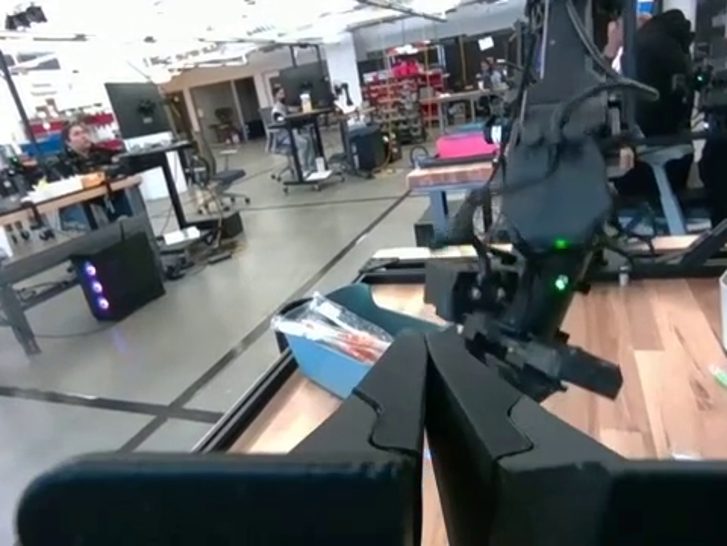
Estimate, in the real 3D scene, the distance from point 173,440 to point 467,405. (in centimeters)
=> 218.2 centimetres
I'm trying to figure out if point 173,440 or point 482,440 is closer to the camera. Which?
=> point 482,440
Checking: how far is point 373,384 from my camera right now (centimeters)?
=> 7.7 centimetres
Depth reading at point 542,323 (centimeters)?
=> 32.9 centimetres
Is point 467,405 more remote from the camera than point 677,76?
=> no
